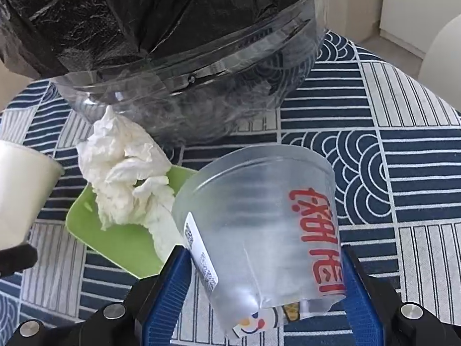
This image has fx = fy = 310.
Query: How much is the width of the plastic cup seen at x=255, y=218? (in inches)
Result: About 2.2 in, judging by the image.
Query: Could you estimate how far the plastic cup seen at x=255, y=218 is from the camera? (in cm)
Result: 10.3 cm or so.
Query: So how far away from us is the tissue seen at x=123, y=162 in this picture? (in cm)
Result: Its depth is about 15.8 cm.
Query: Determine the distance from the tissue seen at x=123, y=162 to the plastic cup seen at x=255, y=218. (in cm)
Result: Estimated: 9.5 cm.
